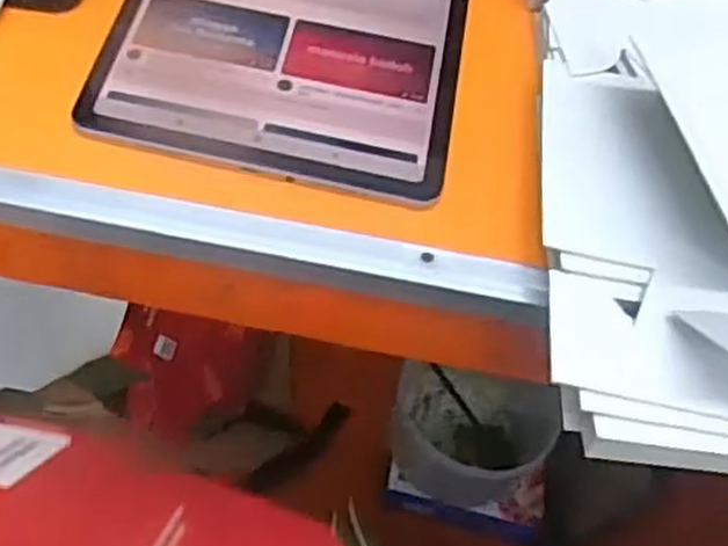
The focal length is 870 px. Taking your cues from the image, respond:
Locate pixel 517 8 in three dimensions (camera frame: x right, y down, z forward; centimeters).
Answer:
(7.8, -13.5, 44.6)

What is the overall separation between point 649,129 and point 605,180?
1.03 inches

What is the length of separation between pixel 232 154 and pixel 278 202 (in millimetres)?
30

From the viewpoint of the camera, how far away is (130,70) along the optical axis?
1.258ft

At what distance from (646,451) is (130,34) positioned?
28.0 centimetres

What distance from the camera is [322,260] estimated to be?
14.33 inches

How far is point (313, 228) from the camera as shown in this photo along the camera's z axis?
1.199 ft

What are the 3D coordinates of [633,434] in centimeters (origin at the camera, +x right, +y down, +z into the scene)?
(9.2, 5.5, 31.5)

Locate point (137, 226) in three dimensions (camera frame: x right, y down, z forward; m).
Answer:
(-0.096, -0.020, 0.362)

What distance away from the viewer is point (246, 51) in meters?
0.401

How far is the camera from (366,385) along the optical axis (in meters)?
1.000

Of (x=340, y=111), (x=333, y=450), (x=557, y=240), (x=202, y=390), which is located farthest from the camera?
(x=333, y=450)

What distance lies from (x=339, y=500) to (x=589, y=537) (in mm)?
264

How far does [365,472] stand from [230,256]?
665 millimetres

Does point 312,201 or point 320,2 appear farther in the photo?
point 320,2

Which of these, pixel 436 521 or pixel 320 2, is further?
pixel 436 521

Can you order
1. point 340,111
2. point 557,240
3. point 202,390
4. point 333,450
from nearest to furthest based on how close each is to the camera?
point 557,240
point 340,111
point 202,390
point 333,450

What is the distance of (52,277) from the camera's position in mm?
377

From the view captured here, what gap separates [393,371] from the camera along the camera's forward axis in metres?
1.000

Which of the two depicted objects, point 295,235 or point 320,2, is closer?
point 295,235

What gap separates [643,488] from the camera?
939 millimetres

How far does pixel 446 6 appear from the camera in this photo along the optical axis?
436mm

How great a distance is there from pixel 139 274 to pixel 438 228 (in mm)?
130
